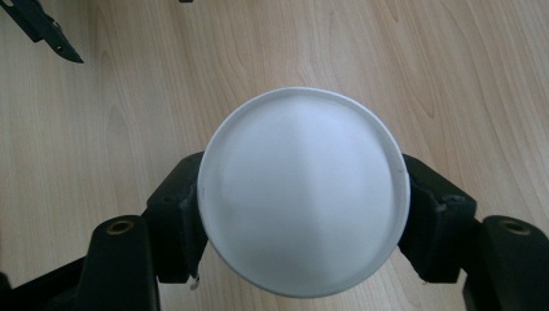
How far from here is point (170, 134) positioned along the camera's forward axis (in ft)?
0.848

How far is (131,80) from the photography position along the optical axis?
268mm

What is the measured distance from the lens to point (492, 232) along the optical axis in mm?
61

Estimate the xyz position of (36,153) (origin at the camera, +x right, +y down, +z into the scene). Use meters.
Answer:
(-0.222, -0.002, 0.261)

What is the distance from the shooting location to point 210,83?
0.264m

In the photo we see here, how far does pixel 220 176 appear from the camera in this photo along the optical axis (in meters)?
0.076

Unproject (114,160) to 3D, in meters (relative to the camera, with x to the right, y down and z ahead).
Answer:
(-0.146, 0.004, 0.257)

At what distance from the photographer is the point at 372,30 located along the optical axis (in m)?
0.267

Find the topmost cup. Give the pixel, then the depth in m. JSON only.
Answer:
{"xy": [304, 195], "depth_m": 0.074}

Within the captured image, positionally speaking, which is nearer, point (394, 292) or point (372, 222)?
point (372, 222)

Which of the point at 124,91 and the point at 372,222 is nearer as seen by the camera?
the point at 372,222

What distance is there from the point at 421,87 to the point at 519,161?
0.105m

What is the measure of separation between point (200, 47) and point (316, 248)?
250 millimetres

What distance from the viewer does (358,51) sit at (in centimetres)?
26.4

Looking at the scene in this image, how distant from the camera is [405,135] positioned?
9.86 inches

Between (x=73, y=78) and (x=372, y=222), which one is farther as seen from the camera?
(x=73, y=78)

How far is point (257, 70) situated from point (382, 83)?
0.384 ft

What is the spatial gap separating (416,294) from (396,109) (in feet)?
0.521
